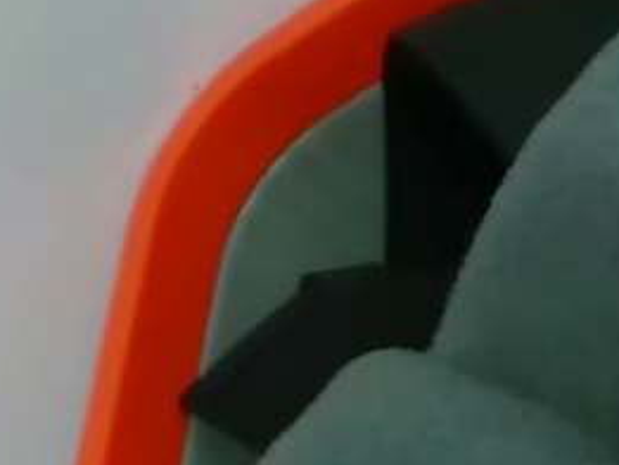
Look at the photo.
The surface at x=345, y=300 and the surface at x=39, y=409: distance?
7.5 cm.

Depth reading at the surface at x=93, y=226?
33.3 cm.

Let me know the depth of the surface at x=5, y=98.
32.4 cm.

Find out if the surface at x=257, y=302 is farther than 20 cm from the camera
Yes.

